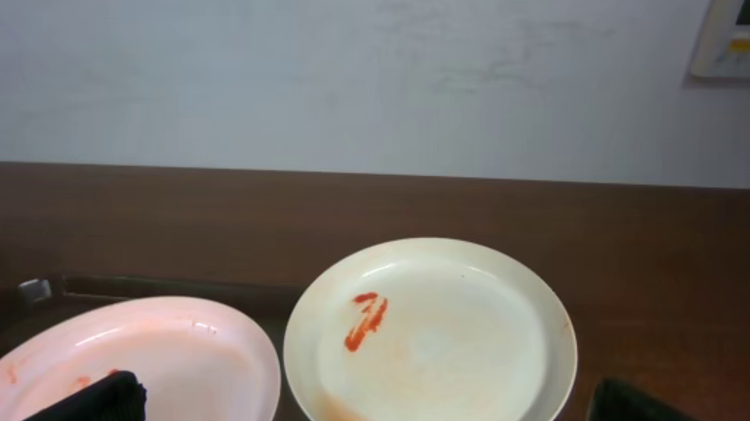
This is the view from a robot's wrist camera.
Prompt: How far the fingers are from the plate at pixel x=430, y=340?
[1] 15.9 cm
[2] 26.0 cm
[3] 6.0 cm
[4] 9.8 cm
Response: 2

